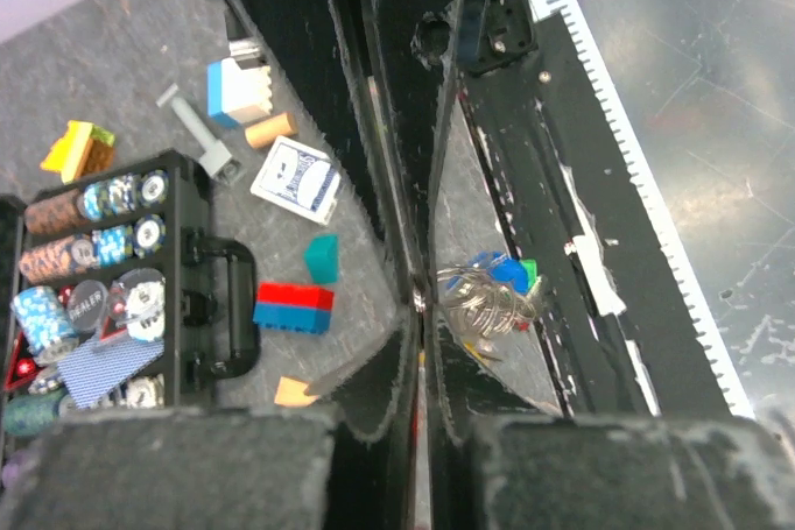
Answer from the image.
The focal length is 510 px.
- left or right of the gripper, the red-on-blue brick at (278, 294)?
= left
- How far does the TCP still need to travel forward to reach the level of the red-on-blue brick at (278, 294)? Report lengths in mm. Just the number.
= 187
